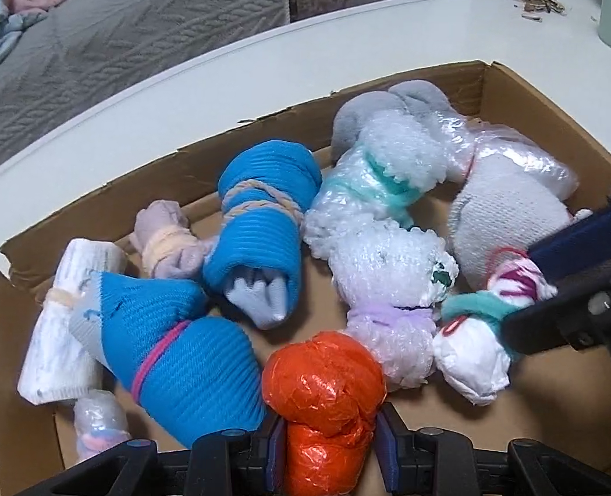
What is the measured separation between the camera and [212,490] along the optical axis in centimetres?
7.1

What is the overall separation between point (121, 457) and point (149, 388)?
5.3cm

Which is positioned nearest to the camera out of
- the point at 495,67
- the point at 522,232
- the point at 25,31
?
the point at 522,232

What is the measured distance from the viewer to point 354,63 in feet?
0.987

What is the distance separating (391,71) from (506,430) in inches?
9.75

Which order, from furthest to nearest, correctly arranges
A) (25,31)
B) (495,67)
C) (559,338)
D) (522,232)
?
1. (25,31)
2. (495,67)
3. (522,232)
4. (559,338)

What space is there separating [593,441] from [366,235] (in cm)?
12.3

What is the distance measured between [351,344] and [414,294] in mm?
32

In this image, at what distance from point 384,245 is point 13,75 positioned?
87.7 cm

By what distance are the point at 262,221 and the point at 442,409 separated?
0.333 ft

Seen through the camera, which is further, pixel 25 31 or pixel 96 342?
pixel 25 31

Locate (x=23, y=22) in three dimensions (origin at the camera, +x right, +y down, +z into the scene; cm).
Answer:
(-58.5, -49.8, 65.5)

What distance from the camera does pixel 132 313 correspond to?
147 millimetres

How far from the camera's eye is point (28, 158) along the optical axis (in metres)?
0.302

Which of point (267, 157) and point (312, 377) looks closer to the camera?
point (312, 377)

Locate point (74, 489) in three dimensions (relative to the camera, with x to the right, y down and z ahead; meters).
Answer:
(-0.049, 0.047, 0.069)

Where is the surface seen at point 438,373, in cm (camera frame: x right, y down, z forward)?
(5.4, 5.0, 16.1)

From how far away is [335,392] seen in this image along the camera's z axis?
115 millimetres

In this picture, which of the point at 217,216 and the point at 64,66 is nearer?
the point at 217,216

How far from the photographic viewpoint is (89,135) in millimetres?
300

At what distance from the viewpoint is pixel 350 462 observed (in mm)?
116

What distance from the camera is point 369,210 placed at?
0.550 feet

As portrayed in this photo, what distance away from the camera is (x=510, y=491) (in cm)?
7.7
